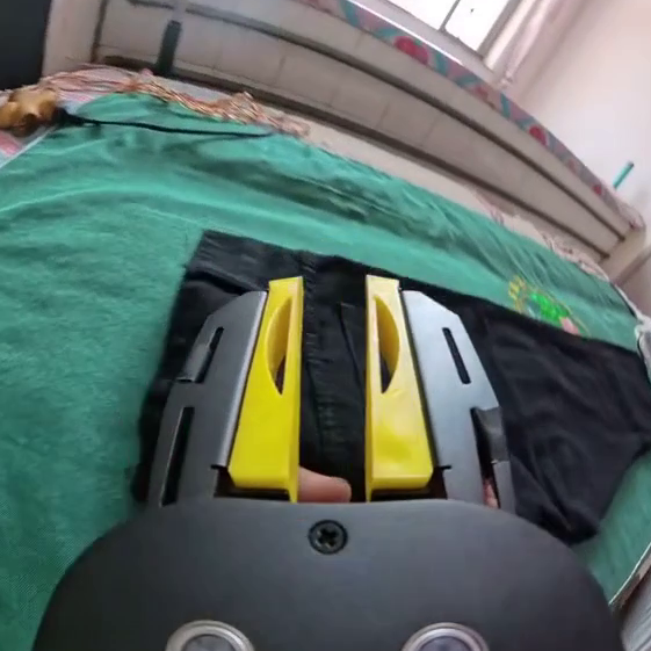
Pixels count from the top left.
What depth does the camera see point (106,159) at? No need to be exact. Spell it out. thirty-nine centimetres
What's the distance to point (507,30) from the camera position? No need to be exact. Spell it out. two hundred seventy-one centimetres
How far does the camera sit from point (469,8)? No need to be exact. Spell it out. two hundred fifty-six centimetres
How far is it from point (349,43) over to point (106,159)? No need to be exact. Spell it out. one hundred twenty-seven centimetres
Camera distance of point (418,51)? No need to be exact. Spell it out. one hundred twelve centimetres
How far is point (406,542) from where the picture was taken? No need to be exact. Spell it out. five centimetres
Is the distance from the camera to point (349,43) smaller than the distance from the camera to point (521,247)? no
Estimate the real-world distance between point (406,542) and point (418,51). No need to be exact. Spell it out. one hundred seventy-two centimetres
